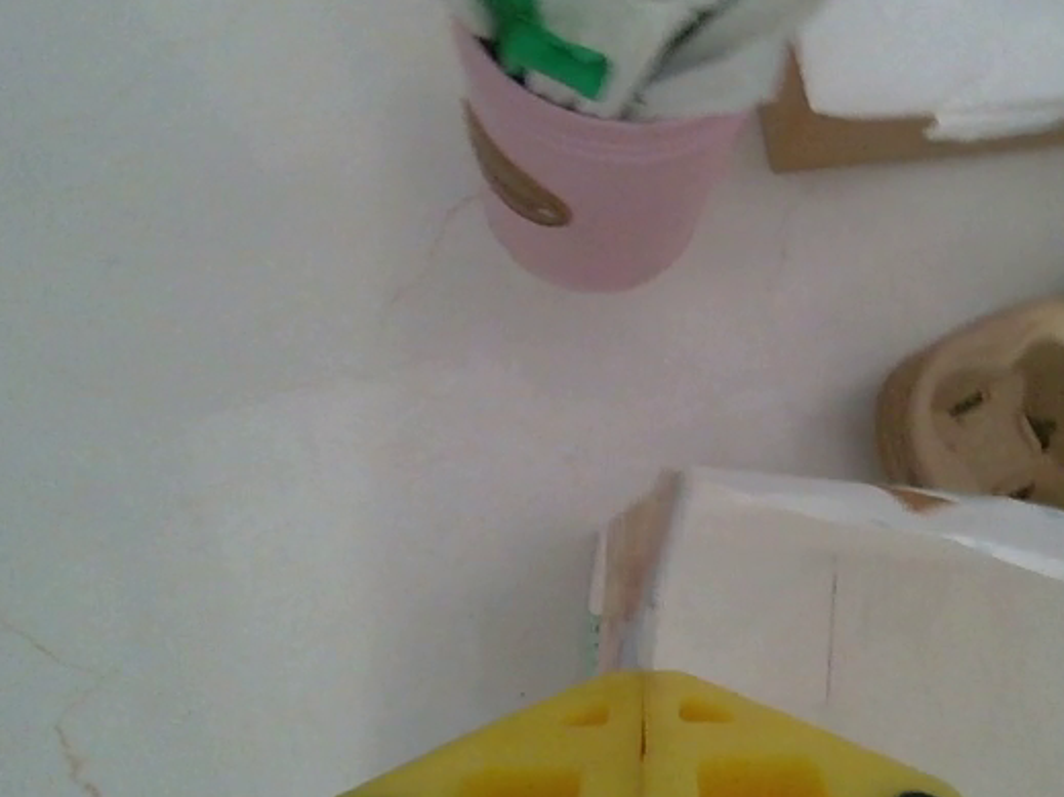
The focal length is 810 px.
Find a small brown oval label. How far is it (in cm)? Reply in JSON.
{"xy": [515, 187], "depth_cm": 28.6}
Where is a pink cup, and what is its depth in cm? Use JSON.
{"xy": [593, 199], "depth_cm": 27.4}
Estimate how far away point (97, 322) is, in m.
0.349
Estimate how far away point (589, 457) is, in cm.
36.5
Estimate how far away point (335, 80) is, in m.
0.378
